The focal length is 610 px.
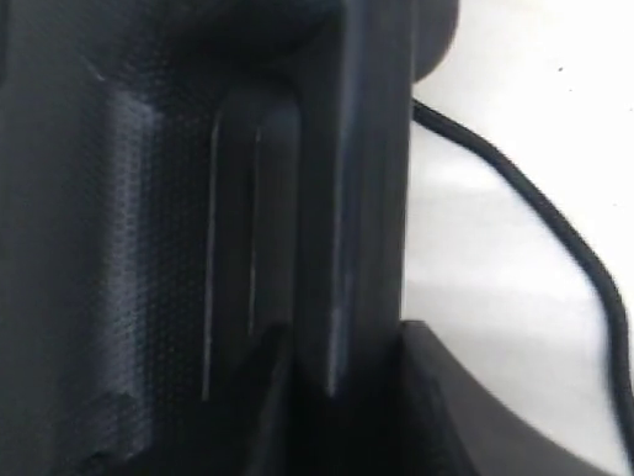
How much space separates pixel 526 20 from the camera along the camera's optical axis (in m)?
0.233

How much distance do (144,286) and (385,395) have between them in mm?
45

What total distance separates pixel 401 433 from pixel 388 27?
0.231 ft

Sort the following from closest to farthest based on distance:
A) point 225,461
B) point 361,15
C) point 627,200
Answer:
point 225,461
point 361,15
point 627,200

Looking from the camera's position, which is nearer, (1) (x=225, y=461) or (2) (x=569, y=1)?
(1) (x=225, y=461)

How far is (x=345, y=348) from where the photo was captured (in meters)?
0.100

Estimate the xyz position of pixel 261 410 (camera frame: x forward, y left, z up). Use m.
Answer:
(0.083, 0.008, -0.023)

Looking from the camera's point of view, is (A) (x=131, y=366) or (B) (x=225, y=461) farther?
(A) (x=131, y=366)

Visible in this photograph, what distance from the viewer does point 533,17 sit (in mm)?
232

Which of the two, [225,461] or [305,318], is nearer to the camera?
[225,461]

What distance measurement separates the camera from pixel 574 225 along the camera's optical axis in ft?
0.758

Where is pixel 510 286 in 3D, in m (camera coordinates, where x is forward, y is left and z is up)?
(0.237, -0.075, -0.019)

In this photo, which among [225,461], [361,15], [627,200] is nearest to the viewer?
[225,461]

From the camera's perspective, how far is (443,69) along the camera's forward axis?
0.788 ft

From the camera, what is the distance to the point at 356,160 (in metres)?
0.099

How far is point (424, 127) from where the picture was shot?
0.243 meters

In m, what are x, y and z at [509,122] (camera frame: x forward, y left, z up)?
(0.235, -0.075, 0.045)

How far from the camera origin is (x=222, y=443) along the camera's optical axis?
74mm

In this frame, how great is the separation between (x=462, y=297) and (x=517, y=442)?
0.169m

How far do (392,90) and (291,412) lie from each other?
0.192 feet

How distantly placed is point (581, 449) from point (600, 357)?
3.6 cm

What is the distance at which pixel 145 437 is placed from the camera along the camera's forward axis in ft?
0.341

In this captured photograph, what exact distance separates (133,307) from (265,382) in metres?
0.028
